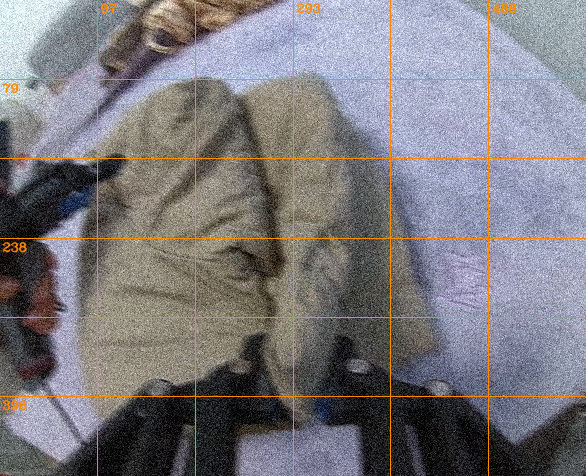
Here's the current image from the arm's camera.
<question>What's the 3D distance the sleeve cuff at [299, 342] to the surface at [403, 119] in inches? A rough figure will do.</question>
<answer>10</answer>
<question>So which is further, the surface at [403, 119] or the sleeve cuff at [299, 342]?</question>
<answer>surface at [403, 119]</answer>
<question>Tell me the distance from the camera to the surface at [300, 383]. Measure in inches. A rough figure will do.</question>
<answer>3</answer>
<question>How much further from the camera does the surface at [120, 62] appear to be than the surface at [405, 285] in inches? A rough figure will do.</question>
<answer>13</answer>
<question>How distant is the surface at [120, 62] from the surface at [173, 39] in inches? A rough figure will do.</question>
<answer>6</answer>
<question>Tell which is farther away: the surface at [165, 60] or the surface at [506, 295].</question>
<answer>surface at [165, 60]</answer>
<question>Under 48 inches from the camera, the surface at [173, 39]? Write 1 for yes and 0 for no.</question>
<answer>1</answer>
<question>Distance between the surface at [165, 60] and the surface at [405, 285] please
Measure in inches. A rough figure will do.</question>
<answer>30</answer>
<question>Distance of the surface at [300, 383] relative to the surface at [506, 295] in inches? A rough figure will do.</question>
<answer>7</answer>
